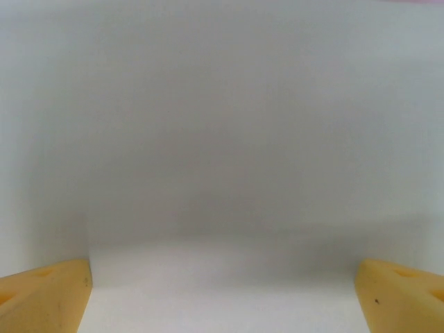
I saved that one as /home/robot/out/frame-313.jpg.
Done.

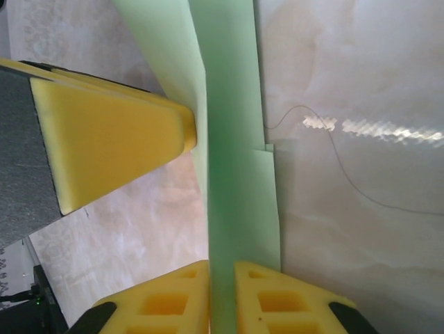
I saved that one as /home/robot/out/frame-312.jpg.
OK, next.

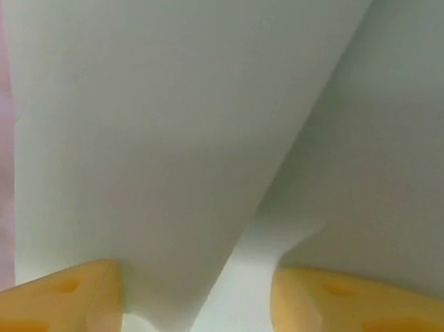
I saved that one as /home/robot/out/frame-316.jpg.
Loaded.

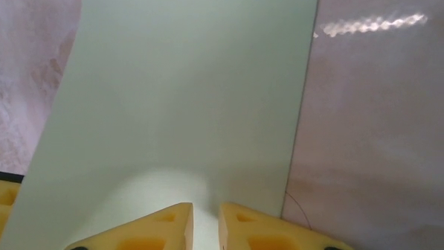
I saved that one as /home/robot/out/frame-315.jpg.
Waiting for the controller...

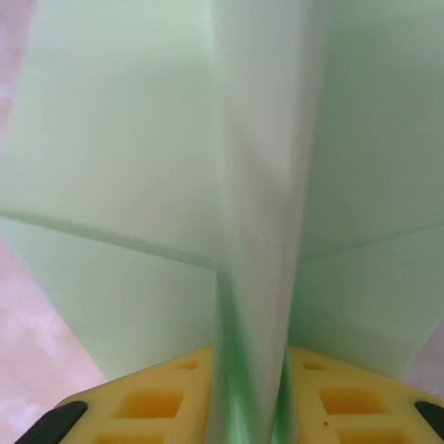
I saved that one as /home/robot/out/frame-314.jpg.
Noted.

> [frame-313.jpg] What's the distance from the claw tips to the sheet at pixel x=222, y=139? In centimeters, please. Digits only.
4.5
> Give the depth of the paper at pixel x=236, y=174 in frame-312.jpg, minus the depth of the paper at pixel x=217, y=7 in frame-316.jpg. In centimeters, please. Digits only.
2.0
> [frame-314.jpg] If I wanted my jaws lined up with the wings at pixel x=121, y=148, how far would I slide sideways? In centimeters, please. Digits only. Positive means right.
-3.6
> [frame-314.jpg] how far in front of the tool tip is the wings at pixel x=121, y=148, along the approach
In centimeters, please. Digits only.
3.1
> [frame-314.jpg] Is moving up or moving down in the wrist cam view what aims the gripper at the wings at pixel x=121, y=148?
up
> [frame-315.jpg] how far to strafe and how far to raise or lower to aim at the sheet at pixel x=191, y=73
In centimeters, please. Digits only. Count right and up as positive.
[-0.5, 4.3]
